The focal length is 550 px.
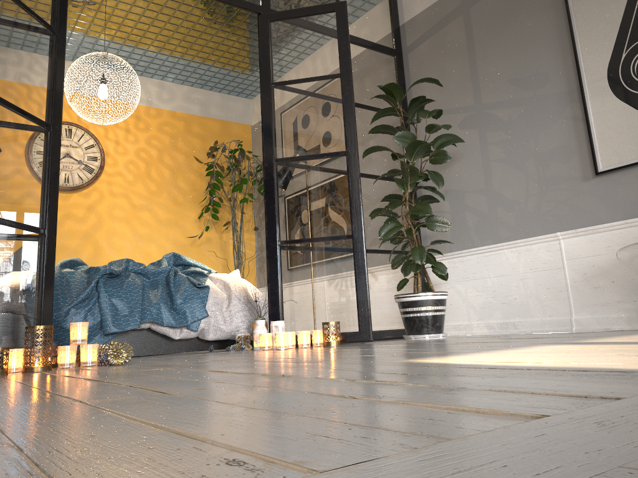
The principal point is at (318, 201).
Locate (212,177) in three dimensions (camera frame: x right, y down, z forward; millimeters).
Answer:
(-1111, -254, 5763)

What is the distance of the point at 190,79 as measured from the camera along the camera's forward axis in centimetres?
632

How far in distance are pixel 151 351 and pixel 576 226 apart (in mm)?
2732

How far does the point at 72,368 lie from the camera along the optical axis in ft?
7.92

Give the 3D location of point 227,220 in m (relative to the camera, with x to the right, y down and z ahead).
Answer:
(-1.06, 0.22, 6.41)

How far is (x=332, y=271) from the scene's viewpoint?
3.46 m

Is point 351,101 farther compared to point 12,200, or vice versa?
point 351,101

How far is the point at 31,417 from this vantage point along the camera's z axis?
2.86 ft

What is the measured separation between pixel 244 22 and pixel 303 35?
5.23ft

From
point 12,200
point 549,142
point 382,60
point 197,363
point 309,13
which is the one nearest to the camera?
point 197,363

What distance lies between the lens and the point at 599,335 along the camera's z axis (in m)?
2.52

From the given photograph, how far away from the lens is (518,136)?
371 cm

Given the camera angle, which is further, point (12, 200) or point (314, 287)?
point (314, 287)

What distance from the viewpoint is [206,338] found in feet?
11.8

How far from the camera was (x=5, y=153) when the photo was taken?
2539 mm

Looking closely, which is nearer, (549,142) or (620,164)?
(620,164)

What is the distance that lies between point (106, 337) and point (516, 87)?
10.1 ft

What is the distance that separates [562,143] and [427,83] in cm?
134

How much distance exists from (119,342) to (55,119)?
1.39 meters

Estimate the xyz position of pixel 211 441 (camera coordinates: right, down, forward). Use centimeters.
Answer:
(-11, 25, 58)

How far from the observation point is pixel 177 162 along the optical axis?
6.20 m

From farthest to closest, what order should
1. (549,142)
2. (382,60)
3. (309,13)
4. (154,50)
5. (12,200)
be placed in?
1. (154,50)
2. (382,60)
3. (309,13)
4. (549,142)
5. (12,200)

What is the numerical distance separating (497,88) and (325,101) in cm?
123
